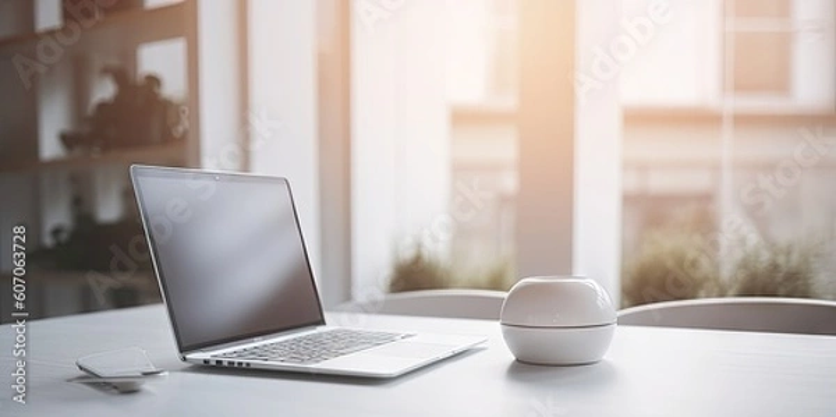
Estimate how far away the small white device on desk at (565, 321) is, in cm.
97.7
